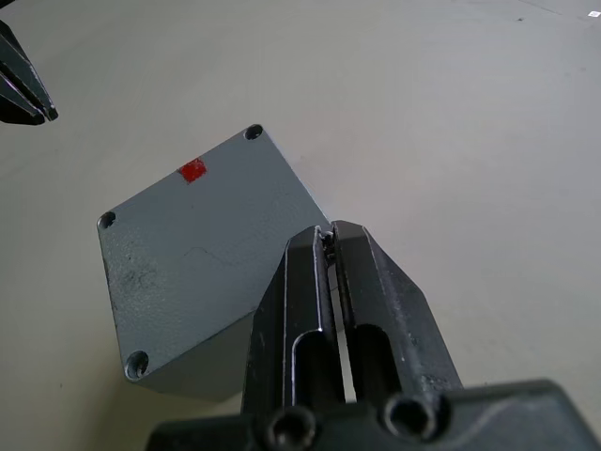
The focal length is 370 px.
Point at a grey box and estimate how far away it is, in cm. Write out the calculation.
Position in the image: (192, 246)
Edges: (117, 335), (321, 211)
Apparent size = sqrt((321 - 117)^2 + (335 - 211)^2) = 239 px
Real size: about 7.1 cm
Depth = focal length * real size / apparent size = 370 * 7.1 / 239 = 11.0 cm
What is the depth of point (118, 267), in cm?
12.2
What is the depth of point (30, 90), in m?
0.138
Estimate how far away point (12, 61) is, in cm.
13.6
